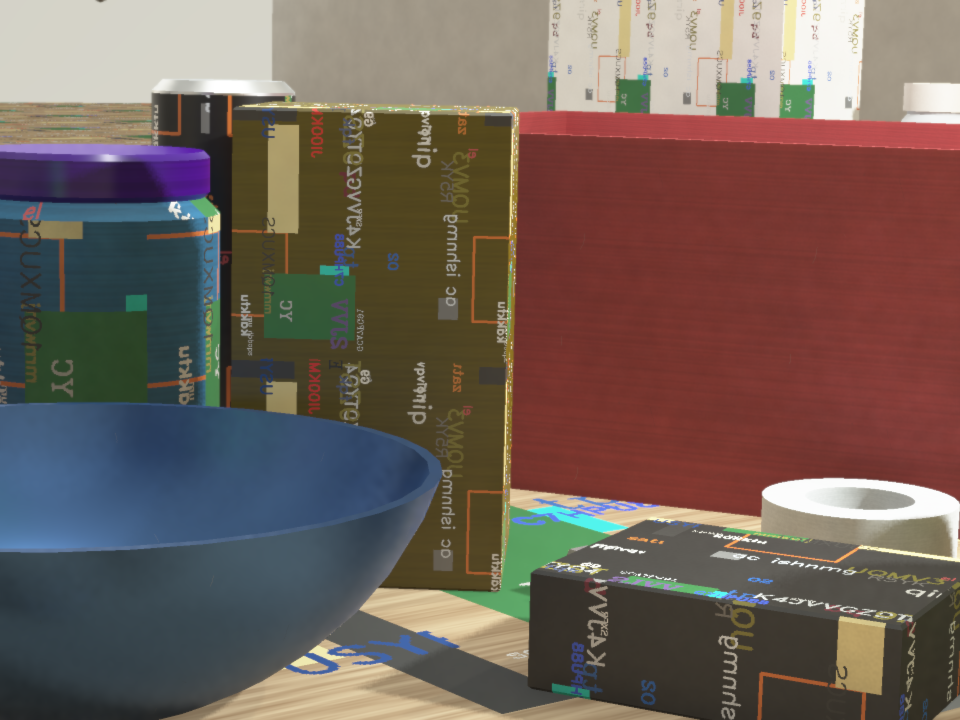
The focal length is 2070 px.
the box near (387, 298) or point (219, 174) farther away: point (219, 174)
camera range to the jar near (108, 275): 63.0 centimeters
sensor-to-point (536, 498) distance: 68.8 centimeters
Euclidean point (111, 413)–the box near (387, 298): 8.0 centimeters
